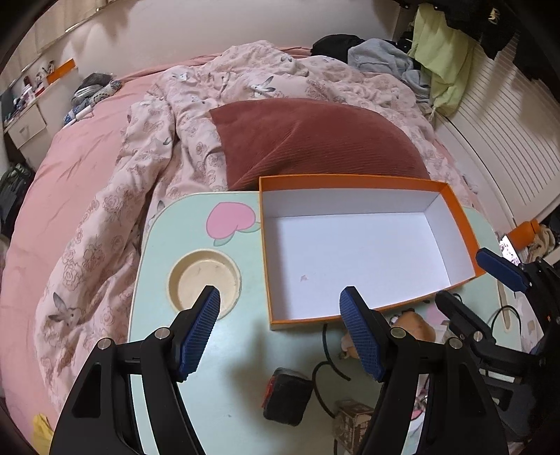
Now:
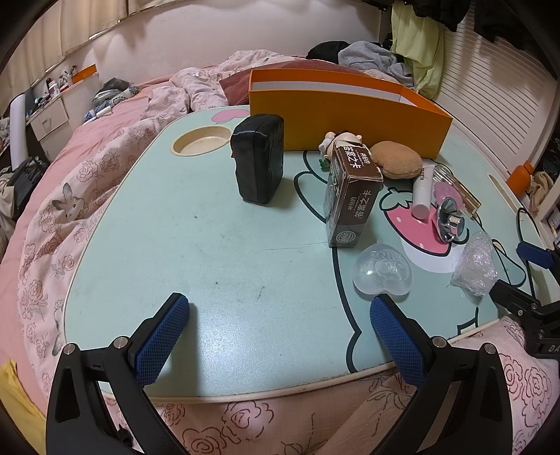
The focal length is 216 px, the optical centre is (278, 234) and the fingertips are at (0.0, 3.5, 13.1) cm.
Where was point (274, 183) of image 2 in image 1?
[304, 400]
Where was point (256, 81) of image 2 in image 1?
[266, 189]
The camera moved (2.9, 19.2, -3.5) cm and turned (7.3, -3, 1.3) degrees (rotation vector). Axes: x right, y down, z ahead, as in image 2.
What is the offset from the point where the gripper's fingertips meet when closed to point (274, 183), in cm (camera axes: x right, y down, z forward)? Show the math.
In image 1: (304, 400)
Lens distortion: too large to triangulate
Depth: about 15.7 cm
Right of the camera = (x - centre x) * depth / focal length = (274 - 278) * 15.7 / 216 = -0.3 cm
Down from the camera = (y - centre y) * depth / focal length = (183 - 234) * 15.7 / 216 = -3.7 cm
From the fingertips = (right, down, depth) - fingertips = (-0.3, -3.7, 15.7) - (0.0, 3.5, 13.1) = (-0.3, -7.2, 2.6) cm
Would the fingertips close on that exact spot? no
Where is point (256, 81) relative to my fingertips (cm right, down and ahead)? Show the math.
In image 1: (266, 189)
Lens distortion: too large to triangulate
Depth: about 23.6 cm
Right of the camera: about -3.0 cm
Down from the camera: about -20.7 cm
From the fingertips = (right, down, depth) - fingertips = (-3.0, -20.7, 23.6) - (0.0, 3.5, 13.1) = (-3.0, -24.2, 10.5) cm
Would the fingertips close on that exact spot? no
